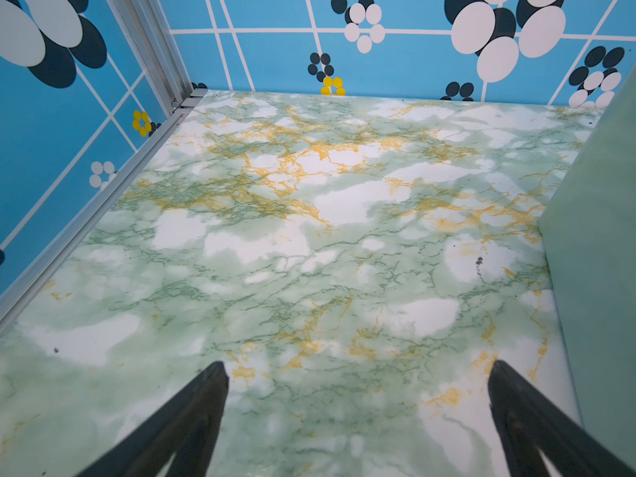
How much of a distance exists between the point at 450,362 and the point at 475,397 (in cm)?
2.0

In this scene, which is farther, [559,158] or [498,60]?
[498,60]

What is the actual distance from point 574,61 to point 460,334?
0.436 metres

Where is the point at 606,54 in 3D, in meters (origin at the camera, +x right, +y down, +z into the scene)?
(0.410, -0.245, 0.314)

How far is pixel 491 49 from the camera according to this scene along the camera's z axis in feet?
1.100

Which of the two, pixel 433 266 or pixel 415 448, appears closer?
pixel 415 448

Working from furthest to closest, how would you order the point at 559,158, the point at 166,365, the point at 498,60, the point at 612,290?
the point at 498,60 → the point at 559,158 → the point at 166,365 → the point at 612,290

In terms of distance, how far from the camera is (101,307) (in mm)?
210

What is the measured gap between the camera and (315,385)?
0.162 m

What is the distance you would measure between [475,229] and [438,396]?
0.133 metres

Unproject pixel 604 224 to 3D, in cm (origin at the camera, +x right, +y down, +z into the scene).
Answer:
(16.1, -0.7, 12.9)

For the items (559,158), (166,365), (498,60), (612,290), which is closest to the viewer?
(612,290)

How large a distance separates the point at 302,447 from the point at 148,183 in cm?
26.5

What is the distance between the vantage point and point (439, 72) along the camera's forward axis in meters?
0.368

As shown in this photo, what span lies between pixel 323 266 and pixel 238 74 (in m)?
0.344

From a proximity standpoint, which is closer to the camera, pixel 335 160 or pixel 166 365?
pixel 166 365

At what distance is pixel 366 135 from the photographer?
31.2 centimetres

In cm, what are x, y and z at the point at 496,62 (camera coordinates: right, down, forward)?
(25.9, -24.0, 34.5)

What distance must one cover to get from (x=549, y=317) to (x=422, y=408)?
109mm

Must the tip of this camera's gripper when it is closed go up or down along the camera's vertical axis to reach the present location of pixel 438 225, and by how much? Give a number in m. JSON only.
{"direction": "up", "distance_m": 0.057}

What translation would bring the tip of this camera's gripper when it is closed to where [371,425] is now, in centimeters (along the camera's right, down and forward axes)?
(1.7, 4.9, 5.0)

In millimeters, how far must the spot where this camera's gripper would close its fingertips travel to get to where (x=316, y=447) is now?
75

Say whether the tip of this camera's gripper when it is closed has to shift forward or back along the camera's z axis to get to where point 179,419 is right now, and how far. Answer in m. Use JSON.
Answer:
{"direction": "back", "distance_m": 0.017}

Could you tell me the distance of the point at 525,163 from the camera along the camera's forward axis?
262 millimetres

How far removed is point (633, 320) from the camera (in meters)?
0.106

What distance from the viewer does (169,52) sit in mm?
385

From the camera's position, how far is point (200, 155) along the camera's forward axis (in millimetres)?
313
